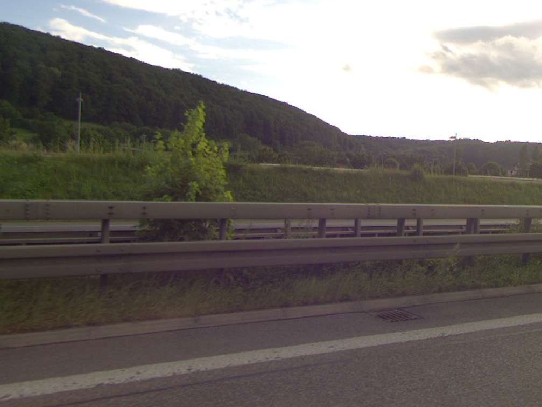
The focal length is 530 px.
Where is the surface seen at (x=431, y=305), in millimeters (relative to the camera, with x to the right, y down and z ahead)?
(2039, 1250, 6524)

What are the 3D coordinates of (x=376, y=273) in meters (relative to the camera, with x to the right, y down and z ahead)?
(1.46, 0.93, 7.21)

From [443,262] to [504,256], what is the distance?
1.31 meters

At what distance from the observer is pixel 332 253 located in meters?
6.76

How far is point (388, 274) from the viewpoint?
713 cm

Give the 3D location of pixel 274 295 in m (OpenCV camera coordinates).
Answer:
(0.06, 1.06, 6.43)

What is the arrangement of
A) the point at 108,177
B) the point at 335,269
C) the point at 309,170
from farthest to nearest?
the point at 309,170, the point at 108,177, the point at 335,269

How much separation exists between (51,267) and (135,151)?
23672 millimetres

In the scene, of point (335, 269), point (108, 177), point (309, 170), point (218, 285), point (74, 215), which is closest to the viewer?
point (74, 215)

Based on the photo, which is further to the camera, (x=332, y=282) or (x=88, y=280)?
(x=332, y=282)

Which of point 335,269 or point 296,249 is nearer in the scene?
point 296,249

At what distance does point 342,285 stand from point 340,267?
64cm

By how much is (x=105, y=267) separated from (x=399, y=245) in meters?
3.75

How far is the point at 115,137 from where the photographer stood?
28302mm

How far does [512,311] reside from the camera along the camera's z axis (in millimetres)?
6329

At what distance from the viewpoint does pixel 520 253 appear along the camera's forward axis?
855 cm

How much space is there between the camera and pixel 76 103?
3483 cm

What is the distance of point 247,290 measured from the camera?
6.59 metres

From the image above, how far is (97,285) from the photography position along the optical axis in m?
6.04

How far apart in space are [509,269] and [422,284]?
1775mm

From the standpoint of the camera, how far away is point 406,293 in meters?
6.93

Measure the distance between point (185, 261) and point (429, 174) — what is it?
31547mm

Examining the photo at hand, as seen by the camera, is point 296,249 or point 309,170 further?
point 309,170
